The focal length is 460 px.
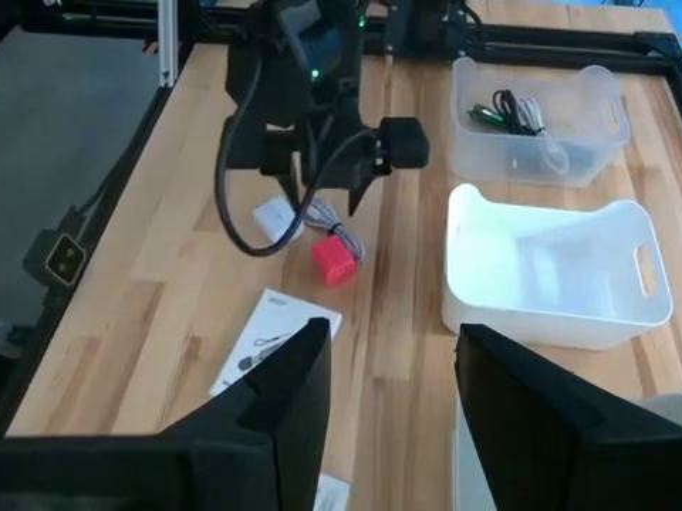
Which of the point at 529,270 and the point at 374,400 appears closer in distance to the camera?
the point at 374,400

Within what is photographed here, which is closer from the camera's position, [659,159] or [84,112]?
[659,159]

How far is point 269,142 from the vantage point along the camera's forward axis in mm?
390

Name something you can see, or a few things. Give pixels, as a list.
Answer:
- clear container (539, 114)

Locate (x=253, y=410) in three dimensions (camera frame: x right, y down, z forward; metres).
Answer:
(-0.012, 0.022, 0.064)

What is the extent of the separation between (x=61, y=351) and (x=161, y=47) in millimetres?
444

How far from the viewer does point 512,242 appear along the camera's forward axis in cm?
50.9

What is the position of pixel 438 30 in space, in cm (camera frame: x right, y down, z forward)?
(14.3, -33.0, 66.7)

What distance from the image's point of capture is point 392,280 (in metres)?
0.491

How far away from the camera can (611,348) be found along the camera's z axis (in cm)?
44.5

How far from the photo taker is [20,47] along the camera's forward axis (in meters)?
2.173

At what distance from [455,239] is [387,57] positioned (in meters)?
0.345

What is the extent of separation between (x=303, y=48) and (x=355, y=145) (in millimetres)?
90

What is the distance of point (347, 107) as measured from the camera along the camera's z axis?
328 mm

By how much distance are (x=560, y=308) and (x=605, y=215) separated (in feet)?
0.347

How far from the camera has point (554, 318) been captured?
38.6 centimetres

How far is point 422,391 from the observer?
0.427 m

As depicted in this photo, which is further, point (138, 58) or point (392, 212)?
point (138, 58)
